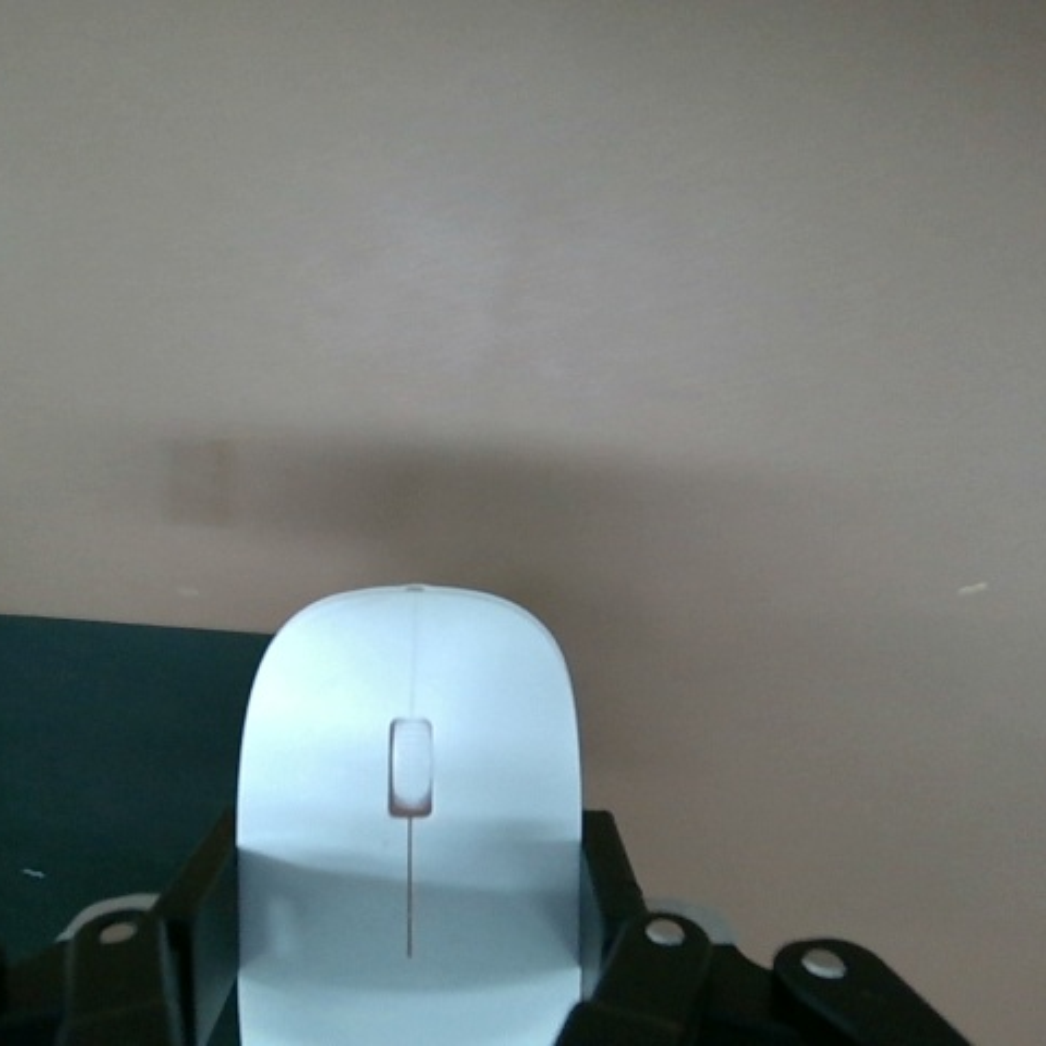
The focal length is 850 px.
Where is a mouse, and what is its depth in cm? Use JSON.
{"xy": [408, 772], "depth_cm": 13.7}
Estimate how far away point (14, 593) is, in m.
0.29
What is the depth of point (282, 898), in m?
0.13
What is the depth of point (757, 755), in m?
0.30
